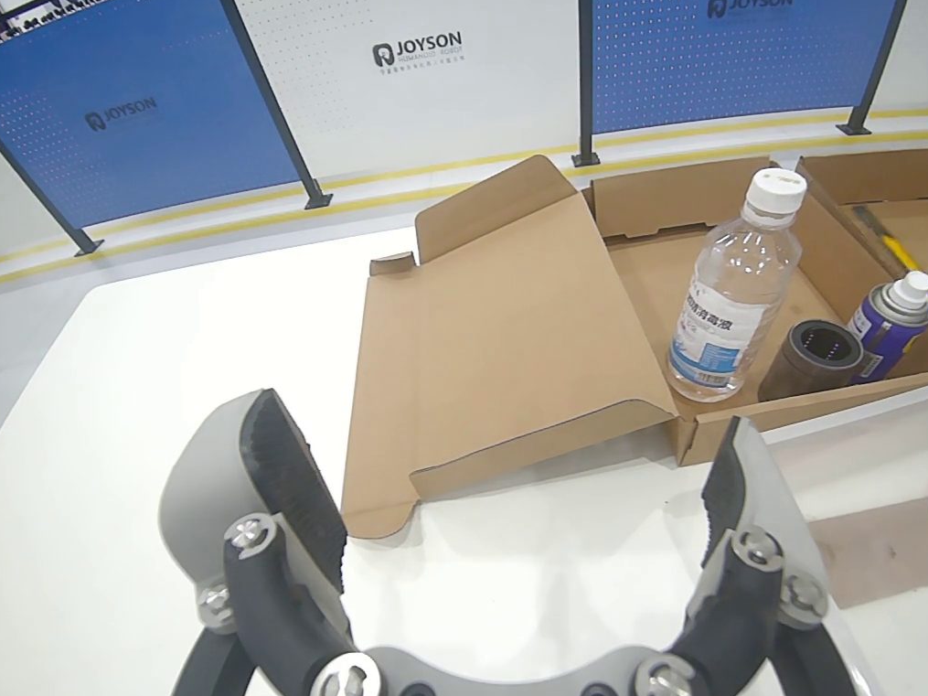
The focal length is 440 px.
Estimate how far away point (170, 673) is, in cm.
29.6
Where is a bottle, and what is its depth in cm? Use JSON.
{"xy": [731, 296], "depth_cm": 28.8}
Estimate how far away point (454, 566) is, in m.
0.321
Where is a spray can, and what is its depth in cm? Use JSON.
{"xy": [891, 318], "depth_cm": 28.9}
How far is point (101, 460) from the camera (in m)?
0.421
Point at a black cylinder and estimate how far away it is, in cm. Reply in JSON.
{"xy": [814, 355], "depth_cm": 30.6}
